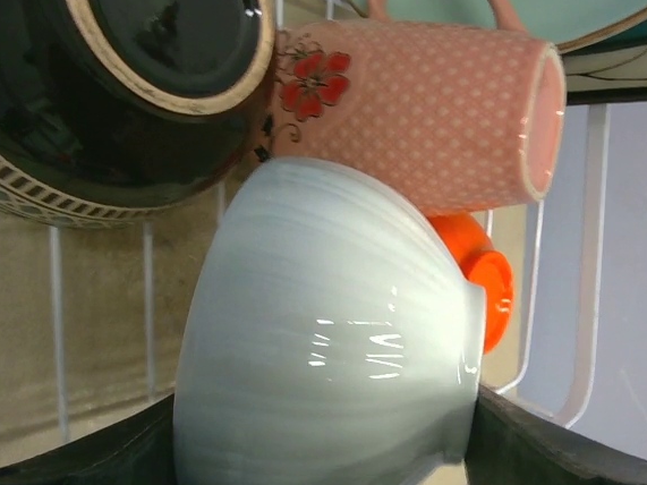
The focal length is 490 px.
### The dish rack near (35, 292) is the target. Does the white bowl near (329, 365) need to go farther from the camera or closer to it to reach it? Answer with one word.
farther

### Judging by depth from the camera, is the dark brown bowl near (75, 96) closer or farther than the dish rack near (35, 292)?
closer

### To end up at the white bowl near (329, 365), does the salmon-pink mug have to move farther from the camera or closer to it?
closer

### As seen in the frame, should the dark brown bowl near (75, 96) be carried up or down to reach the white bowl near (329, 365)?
down

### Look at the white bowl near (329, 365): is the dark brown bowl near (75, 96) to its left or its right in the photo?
left

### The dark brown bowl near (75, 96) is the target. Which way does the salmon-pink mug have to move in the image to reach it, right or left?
left

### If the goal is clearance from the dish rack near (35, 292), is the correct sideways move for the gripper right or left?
right

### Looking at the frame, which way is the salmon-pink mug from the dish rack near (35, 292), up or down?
up

